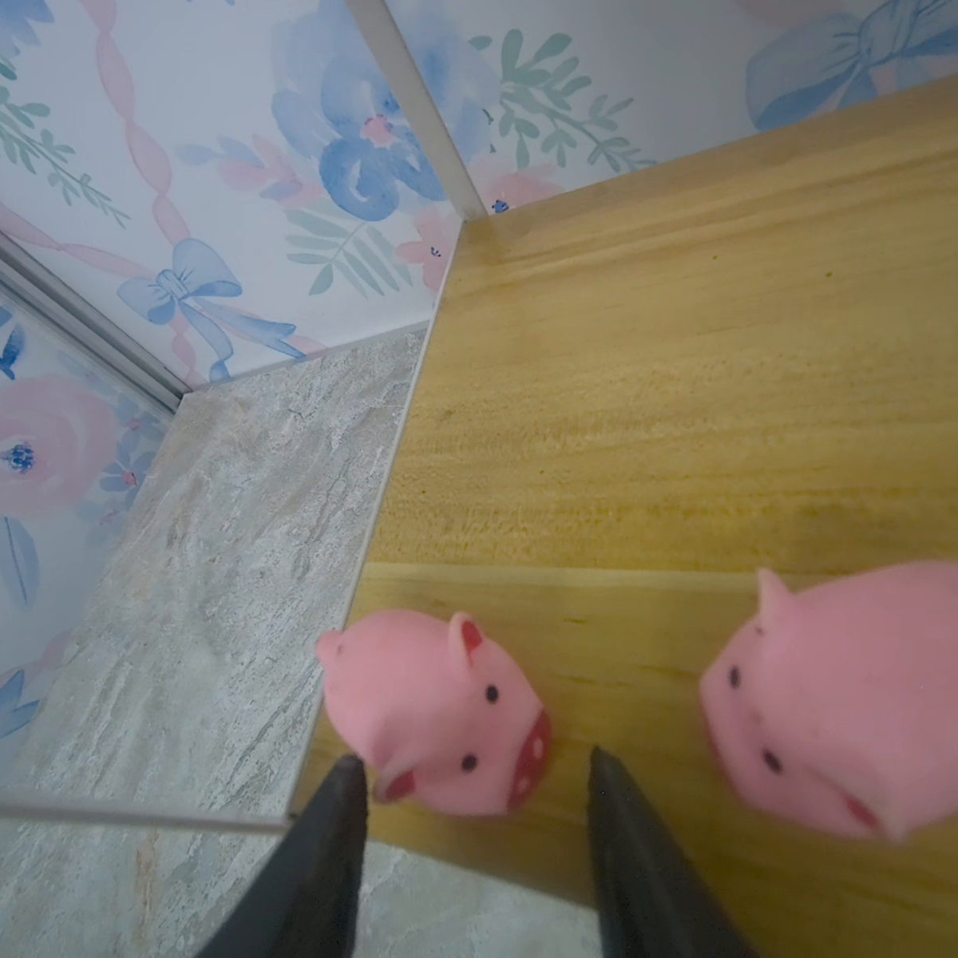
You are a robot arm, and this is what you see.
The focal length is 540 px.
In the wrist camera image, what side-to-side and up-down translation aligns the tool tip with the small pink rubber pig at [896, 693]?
Move 5.4 cm to the right and 3.4 cm up.

